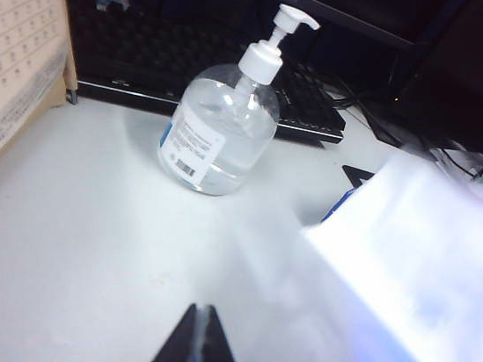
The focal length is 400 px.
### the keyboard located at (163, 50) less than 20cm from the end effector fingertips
No.

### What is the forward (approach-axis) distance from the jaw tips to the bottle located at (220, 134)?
21.3cm.

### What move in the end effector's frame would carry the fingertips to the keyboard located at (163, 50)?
7.7cm left, 3.3cm down, 36.3cm forward.

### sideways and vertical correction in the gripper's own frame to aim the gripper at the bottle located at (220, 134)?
0.9cm left, 5.9cm down.

